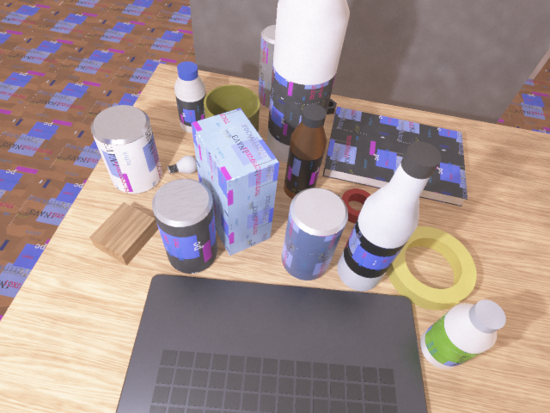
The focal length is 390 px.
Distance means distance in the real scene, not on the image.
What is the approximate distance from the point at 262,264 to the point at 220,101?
262mm

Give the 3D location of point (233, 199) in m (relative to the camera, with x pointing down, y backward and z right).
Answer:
(-0.008, -0.429, -0.046)

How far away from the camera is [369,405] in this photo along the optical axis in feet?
1.386

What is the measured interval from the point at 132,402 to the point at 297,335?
0.191m

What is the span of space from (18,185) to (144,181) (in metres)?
1.211

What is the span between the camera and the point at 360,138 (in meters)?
0.653

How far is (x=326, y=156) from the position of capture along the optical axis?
64.9 centimetres

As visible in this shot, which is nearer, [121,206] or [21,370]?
[21,370]

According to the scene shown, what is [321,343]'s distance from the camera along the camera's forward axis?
0.458 m

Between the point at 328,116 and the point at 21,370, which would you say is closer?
the point at 21,370

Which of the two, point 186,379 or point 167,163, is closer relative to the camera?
point 186,379

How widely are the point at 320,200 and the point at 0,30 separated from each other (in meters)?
2.358

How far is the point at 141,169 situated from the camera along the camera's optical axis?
0.539 metres

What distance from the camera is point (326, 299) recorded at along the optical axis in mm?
490

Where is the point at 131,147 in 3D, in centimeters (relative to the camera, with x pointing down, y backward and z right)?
(-7.6, -50.0, -18.5)

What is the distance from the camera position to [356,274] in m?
0.484

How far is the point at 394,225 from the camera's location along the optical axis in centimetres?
39.4
